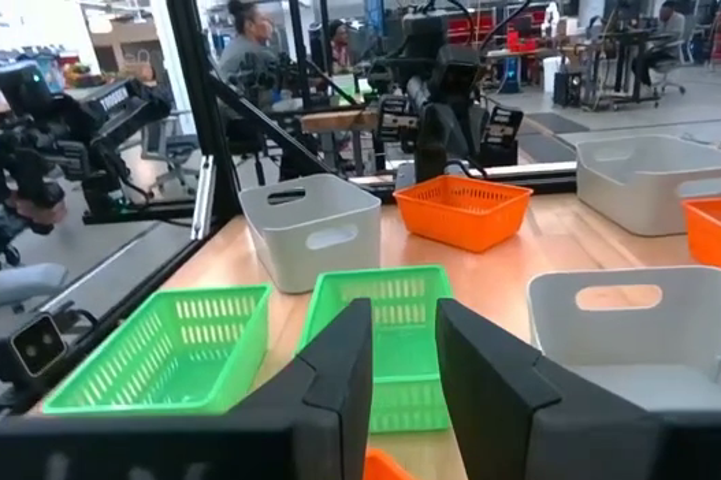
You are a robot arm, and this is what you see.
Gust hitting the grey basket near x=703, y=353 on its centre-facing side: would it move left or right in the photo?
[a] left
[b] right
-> b
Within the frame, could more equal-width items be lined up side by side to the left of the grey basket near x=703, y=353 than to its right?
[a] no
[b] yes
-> b
